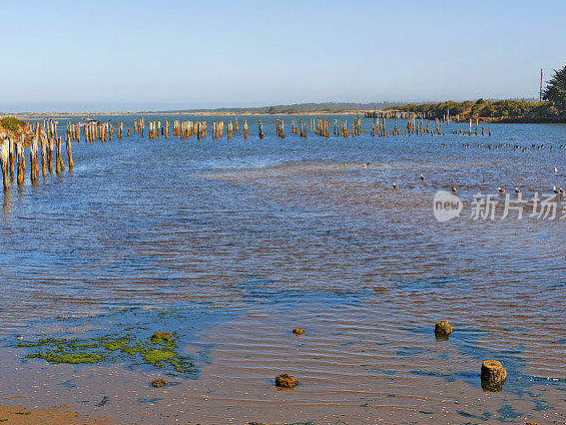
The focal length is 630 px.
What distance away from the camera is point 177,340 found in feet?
28.9

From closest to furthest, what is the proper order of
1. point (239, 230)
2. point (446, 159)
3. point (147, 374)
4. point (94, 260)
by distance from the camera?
point (147, 374) < point (94, 260) < point (239, 230) < point (446, 159)

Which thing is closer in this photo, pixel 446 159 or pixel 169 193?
pixel 169 193

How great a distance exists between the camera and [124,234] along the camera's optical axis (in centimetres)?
1748

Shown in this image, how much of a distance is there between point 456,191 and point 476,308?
1710cm

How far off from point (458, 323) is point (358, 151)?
47.2m

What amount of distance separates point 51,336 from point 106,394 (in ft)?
7.82

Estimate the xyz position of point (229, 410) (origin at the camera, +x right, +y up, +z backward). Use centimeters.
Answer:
(-56, -208, -663)

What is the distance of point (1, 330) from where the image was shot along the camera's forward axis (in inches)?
361

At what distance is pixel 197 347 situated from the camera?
853 centimetres

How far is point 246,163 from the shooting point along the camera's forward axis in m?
43.7

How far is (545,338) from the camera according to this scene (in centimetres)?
915

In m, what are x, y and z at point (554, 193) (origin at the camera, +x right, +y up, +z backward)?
(11.04, 0.76, -26.12)

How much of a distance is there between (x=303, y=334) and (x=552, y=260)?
7623 millimetres

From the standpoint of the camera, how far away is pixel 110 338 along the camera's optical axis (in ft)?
29.1

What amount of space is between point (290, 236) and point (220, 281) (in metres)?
5.01

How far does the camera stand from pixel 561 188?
2678cm

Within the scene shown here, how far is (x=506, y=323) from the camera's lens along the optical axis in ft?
32.2

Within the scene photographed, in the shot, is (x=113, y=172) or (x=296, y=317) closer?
(x=296, y=317)

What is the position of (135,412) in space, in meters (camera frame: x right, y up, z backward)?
(-1.55, -2.10, -6.56)

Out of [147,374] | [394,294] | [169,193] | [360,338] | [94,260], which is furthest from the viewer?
[169,193]

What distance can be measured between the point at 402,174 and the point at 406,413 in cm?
2950

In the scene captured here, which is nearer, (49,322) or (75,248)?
(49,322)
